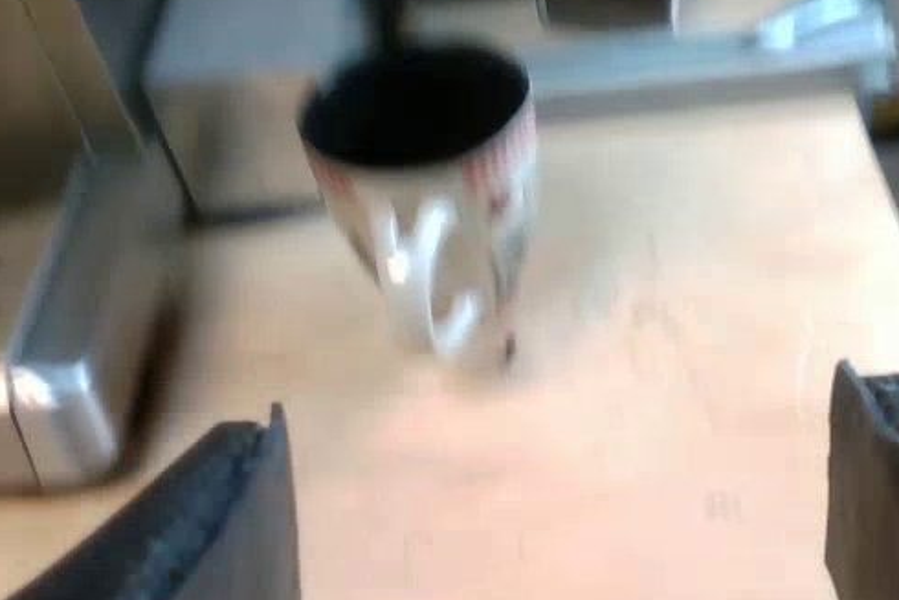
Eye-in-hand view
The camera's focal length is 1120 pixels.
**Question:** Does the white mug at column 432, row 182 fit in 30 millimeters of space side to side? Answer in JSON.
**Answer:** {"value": false}

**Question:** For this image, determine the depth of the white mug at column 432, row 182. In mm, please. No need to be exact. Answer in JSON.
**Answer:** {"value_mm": 359}

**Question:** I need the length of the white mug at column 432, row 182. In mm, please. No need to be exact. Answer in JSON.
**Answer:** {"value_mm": 113}

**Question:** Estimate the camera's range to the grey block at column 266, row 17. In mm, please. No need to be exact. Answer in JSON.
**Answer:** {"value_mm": 484}

